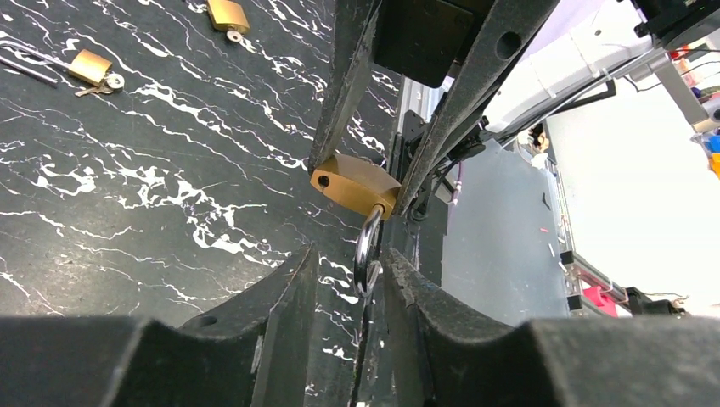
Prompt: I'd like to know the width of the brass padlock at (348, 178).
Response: Probably around 3.6cm.

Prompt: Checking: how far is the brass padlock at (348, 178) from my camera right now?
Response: 15.6cm or so.

